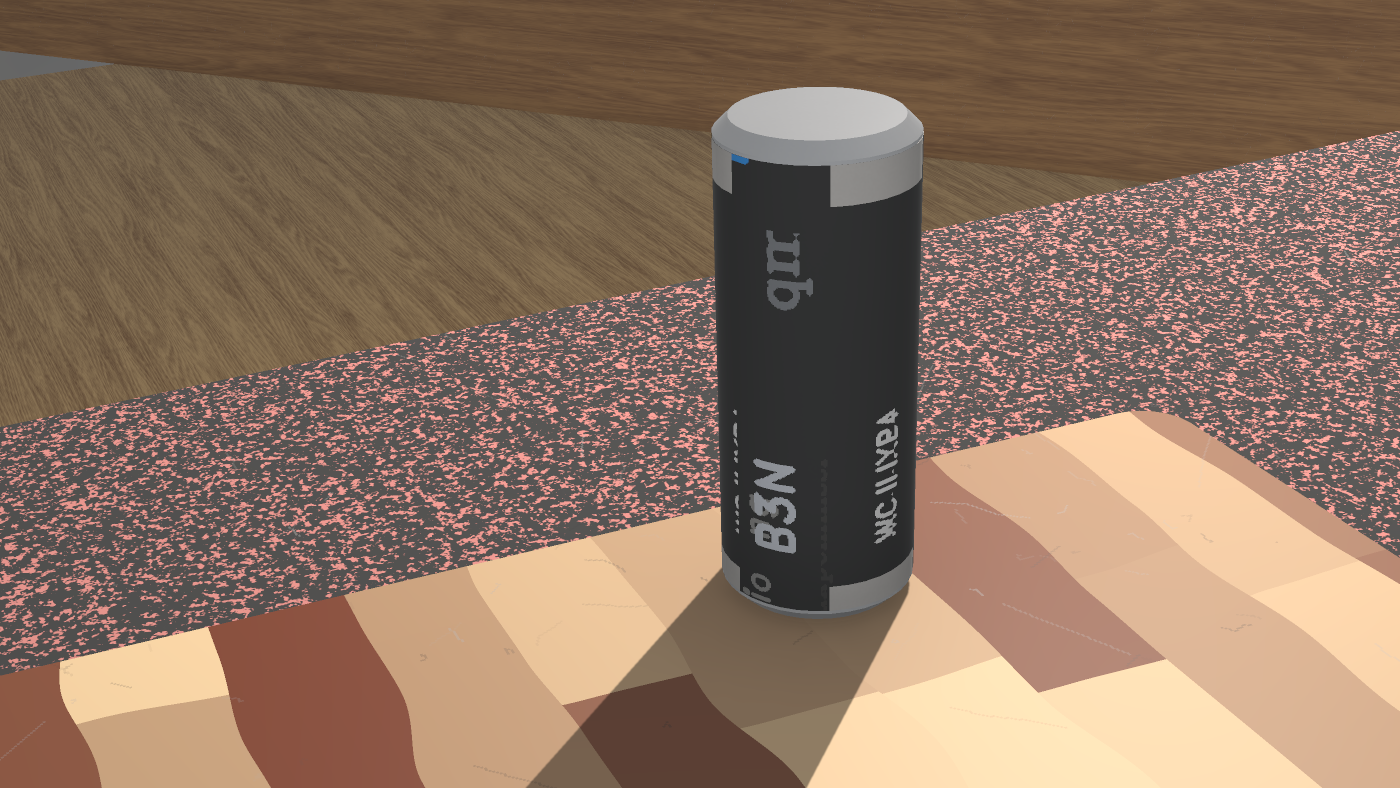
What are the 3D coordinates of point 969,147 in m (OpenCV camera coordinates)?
(0.527, -0.482, 3.760)

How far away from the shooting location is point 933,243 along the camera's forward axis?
0.77 m

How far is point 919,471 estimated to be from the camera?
1.943ft

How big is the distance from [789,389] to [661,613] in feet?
0.26

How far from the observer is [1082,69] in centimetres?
360.2

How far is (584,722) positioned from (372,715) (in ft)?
0.18

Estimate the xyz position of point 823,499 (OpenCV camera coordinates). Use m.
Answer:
(0.032, 0.027, 0.497)

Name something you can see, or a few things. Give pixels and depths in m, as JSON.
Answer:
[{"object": "can", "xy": [817, 346], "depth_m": 0.478}]

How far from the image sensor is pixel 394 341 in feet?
10.02

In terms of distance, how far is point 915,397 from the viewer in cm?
50.5

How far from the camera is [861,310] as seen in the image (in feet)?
1.56

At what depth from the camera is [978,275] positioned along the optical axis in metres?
0.74

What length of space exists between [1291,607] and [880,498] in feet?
0.38

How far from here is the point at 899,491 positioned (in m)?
0.51

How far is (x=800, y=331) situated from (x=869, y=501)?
53 mm

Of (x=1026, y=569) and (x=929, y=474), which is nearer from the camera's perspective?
(x=1026, y=569)

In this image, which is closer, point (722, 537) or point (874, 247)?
point (874, 247)

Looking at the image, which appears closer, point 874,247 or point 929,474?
point 874,247
